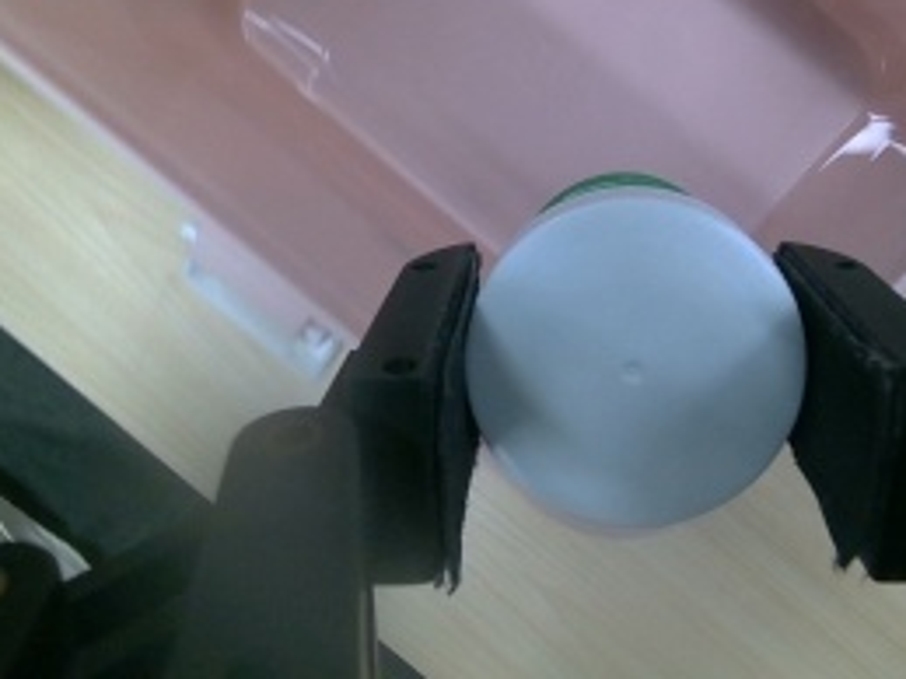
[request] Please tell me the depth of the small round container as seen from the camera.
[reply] Around 8.7 cm.
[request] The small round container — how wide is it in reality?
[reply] Around 3.8 cm.
